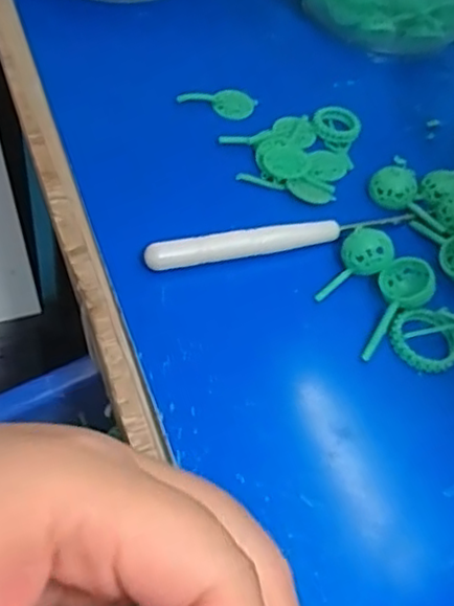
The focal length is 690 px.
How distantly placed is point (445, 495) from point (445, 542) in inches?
0.59

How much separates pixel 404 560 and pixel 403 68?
0.847 feet

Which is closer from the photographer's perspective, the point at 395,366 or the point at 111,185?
the point at 395,366

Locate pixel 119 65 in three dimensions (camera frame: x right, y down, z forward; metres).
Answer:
(-0.060, -0.133, 0.369)

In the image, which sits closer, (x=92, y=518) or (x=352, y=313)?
(x=92, y=518)

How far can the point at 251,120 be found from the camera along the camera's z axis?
0.327m

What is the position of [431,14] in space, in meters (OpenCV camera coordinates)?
(0.109, -0.156, 0.365)

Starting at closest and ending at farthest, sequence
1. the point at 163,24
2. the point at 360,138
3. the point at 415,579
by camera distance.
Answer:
the point at 415,579
the point at 360,138
the point at 163,24

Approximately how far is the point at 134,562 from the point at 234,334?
132 mm

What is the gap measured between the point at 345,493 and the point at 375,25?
241 mm

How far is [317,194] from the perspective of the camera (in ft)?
0.997

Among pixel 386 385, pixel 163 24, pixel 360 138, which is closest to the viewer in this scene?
pixel 386 385

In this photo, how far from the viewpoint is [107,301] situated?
0.862 feet

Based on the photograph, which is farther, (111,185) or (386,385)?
(111,185)

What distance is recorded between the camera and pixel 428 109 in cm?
35.4

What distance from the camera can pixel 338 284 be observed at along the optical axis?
280 millimetres

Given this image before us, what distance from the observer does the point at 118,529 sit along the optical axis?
136mm

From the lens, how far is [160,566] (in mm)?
134

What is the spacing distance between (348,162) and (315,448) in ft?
0.456

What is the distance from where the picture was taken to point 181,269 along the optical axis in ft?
0.886

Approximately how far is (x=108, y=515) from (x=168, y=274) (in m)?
0.143

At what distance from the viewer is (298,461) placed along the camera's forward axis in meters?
0.240

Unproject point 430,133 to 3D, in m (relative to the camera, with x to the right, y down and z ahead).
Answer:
(0.100, -0.085, 0.344)
